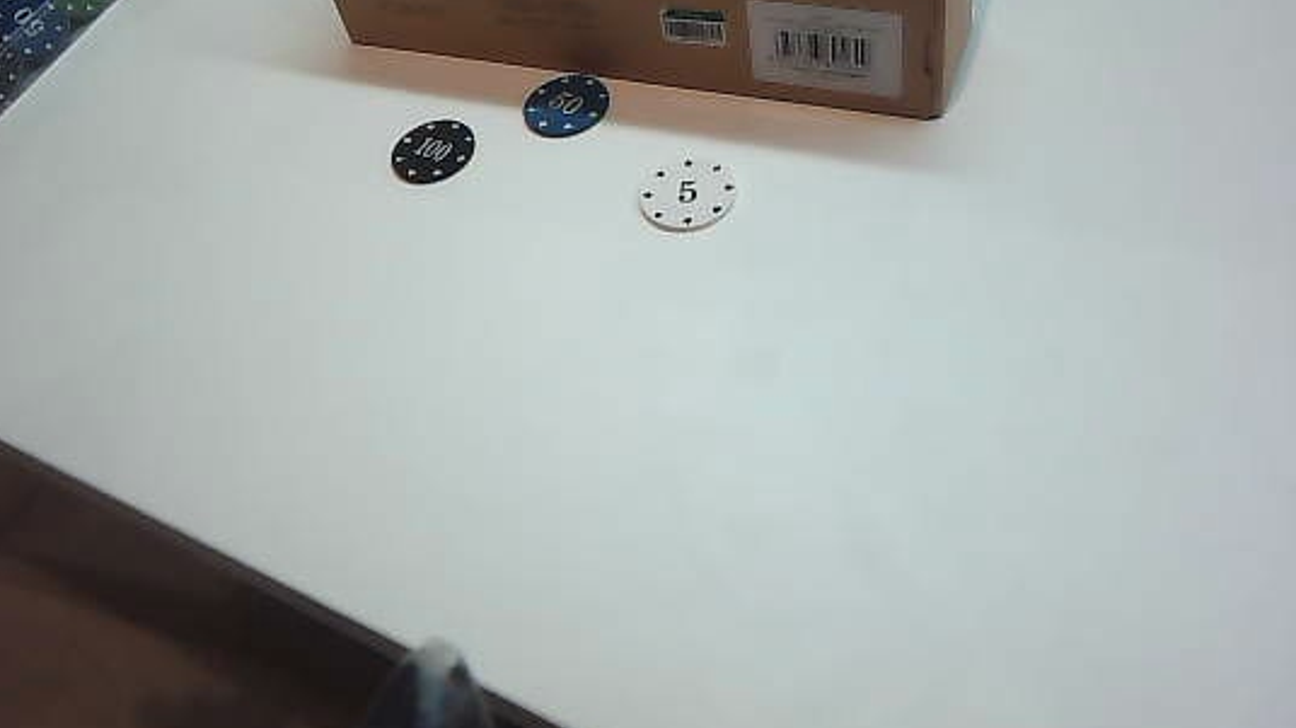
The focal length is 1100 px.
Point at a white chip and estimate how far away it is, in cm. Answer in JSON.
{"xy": [692, 192], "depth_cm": 43.5}
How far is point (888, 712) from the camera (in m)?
0.293
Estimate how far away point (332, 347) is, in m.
0.427
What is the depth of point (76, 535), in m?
1.244
